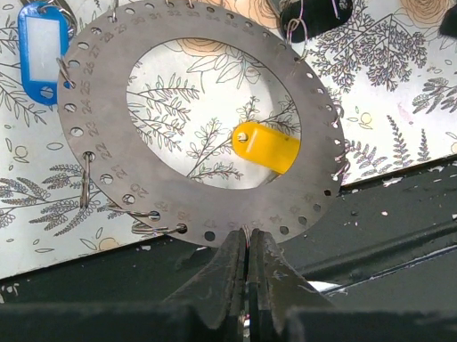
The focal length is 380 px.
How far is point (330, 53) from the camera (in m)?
0.235
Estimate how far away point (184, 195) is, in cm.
15.5
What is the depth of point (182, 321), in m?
0.035
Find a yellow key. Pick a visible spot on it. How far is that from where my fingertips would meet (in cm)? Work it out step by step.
Where the fingertips would meet: at (252, 240), depth ≈ 14.9 cm
Yellow key: at (265, 147), depth ≈ 22.5 cm
Forward = object depth - fingertip depth = 22.5 - 14.9 = 7.6 cm
Right of the fingertips ≈ 0.7 cm
Down from the fingertips ≈ -4.5 cm
Total distance = √(forward² + right² + down²) = √(7.6² + 0.7² + (-4.5)²) = 8.9 cm
